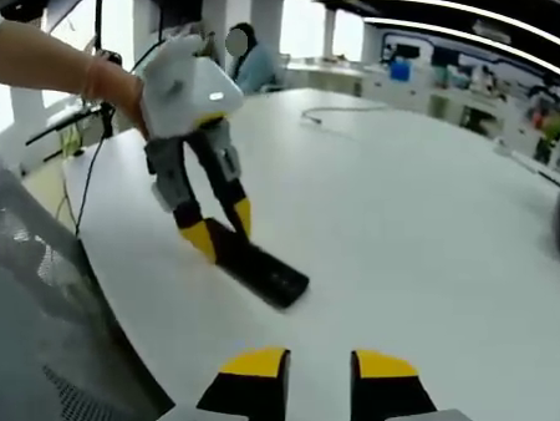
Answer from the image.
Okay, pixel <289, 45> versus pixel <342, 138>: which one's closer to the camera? Pixel <342, 138>.
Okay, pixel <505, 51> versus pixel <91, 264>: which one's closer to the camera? Pixel <91, 264>.
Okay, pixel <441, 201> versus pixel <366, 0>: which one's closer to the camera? Pixel <441, 201>.
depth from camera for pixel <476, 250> Approximately 270 mm.
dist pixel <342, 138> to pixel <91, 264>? Approximately 558 mm.
